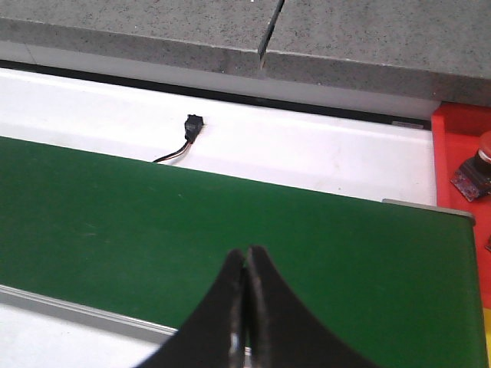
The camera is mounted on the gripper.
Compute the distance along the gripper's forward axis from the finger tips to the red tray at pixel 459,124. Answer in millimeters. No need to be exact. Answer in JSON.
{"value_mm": 356}
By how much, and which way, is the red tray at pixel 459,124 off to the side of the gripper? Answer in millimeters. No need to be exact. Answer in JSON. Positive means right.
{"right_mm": 255}
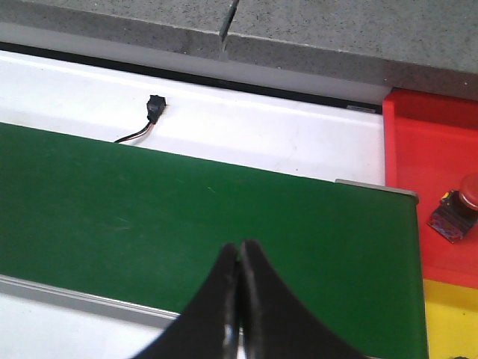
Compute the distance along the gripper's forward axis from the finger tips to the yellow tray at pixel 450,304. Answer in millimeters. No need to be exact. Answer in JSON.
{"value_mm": 193}
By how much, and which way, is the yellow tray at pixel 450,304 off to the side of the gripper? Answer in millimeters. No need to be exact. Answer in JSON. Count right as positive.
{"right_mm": 202}
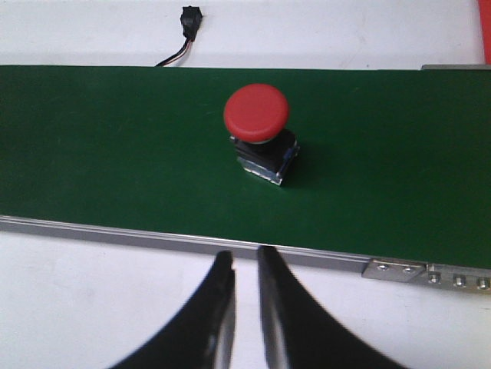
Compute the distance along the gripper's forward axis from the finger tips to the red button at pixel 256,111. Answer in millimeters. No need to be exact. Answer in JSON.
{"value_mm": 109}
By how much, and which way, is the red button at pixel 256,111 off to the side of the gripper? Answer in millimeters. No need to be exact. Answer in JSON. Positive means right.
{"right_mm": 4}
